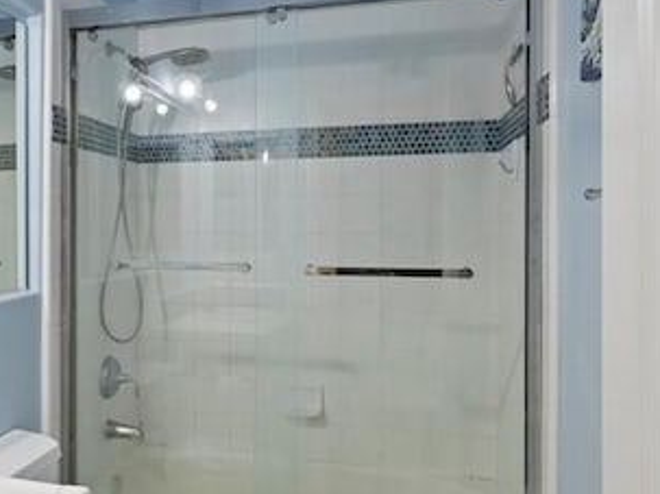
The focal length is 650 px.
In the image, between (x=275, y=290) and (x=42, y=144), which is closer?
(x=42, y=144)

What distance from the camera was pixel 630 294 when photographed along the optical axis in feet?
2.72

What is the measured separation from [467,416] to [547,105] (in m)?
1.04

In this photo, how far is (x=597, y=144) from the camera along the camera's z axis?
146 centimetres

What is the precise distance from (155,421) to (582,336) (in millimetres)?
1504

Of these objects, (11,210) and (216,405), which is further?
(216,405)

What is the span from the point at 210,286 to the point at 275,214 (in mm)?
363

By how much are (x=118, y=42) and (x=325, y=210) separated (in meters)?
0.95

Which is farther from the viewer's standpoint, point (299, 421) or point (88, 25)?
point (299, 421)

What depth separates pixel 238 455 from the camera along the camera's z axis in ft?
7.88

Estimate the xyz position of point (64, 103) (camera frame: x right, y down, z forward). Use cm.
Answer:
(-86, -47, 197)

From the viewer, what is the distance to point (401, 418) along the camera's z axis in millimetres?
2424

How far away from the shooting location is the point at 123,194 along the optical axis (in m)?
2.33

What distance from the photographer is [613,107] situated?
86cm

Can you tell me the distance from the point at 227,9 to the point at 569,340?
4.60 feet

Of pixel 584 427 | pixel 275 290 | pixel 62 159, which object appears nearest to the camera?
pixel 584 427

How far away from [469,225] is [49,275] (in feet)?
4.55

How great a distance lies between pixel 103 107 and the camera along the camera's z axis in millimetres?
2194

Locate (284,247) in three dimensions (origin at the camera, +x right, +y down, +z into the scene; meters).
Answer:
(-0.17, 0.00, 2.35)

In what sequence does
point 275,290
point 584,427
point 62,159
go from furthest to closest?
point 275,290 > point 62,159 > point 584,427

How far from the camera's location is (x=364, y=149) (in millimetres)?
2373

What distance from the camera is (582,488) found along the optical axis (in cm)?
166

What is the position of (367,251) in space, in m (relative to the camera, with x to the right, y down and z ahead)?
(0.11, 0.01, 2.39)
